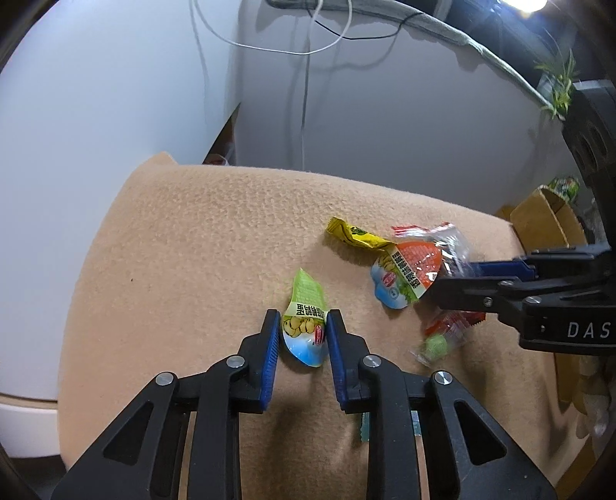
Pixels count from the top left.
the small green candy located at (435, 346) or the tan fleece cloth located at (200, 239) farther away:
the tan fleece cloth
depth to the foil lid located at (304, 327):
4 inches
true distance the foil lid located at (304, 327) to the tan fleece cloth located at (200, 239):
3 inches
